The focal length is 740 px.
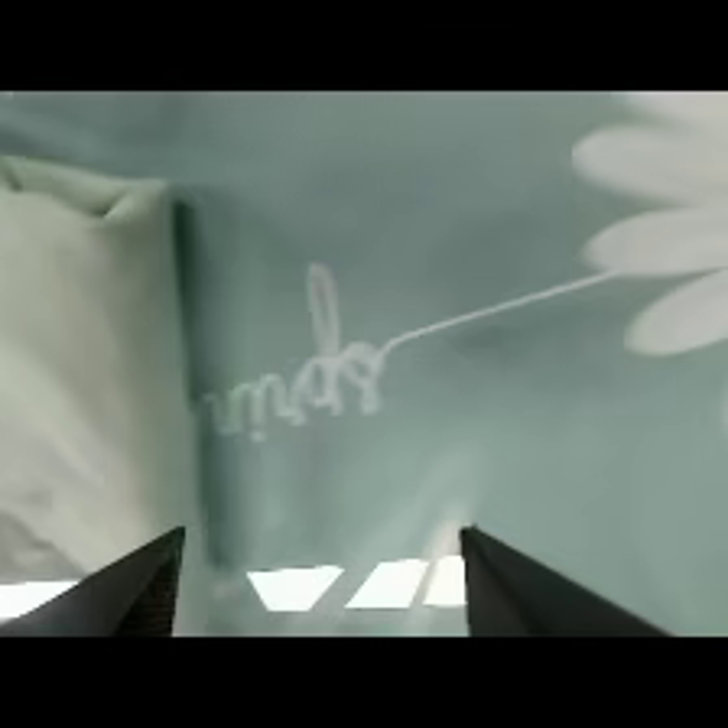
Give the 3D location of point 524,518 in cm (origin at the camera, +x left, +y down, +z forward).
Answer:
(-5.5, 3.0, 19.8)

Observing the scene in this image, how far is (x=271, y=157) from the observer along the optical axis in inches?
7.81

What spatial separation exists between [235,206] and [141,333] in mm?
57

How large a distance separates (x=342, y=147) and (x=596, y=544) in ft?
0.388

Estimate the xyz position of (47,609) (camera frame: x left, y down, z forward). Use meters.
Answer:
(0.050, 0.038, 0.140)

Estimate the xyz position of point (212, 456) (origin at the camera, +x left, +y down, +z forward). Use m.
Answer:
(0.036, 0.017, 0.258)

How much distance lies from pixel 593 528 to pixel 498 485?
0.025 meters

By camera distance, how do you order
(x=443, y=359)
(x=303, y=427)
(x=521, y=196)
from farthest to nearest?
(x=303, y=427)
(x=443, y=359)
(x=521, y=196)

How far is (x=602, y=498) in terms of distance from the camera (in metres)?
0.183

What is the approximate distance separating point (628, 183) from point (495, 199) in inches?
1.13

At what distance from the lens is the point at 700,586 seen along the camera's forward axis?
17.6 centimetres

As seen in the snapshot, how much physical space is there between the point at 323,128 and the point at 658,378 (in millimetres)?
100

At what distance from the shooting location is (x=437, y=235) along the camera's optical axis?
18.2 cm

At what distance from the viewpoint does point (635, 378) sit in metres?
0.168

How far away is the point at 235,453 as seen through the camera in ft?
0.823

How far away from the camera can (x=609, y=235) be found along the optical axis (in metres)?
0.160

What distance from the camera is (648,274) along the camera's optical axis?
159mm

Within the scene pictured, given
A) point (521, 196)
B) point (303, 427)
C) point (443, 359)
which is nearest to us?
point (521, 196)

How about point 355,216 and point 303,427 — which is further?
point 303,427

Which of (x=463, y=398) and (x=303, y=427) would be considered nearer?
(x=463, y=398)

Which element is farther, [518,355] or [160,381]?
[160,381]

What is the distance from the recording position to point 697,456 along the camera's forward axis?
0.546ft

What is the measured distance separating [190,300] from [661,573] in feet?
0.503
